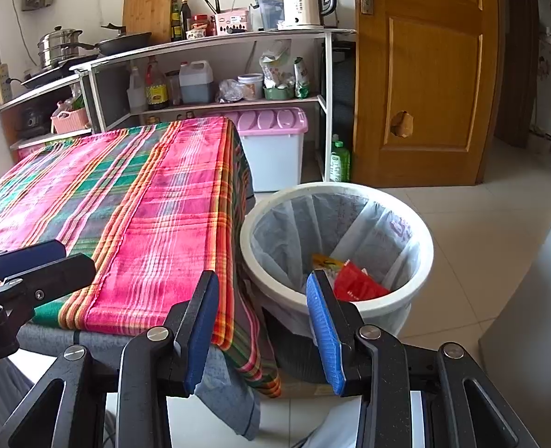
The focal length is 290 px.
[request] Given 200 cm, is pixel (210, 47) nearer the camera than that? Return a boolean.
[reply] true
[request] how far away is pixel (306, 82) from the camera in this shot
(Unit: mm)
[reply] 1197 mm.
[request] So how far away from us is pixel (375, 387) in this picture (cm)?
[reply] Around 5.9 cm.
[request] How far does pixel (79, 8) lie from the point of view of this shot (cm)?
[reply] That's 98.6 cm.
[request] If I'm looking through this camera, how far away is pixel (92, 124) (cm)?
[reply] 100.1 cm from the camera.
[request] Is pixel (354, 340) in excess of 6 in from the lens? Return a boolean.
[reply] false
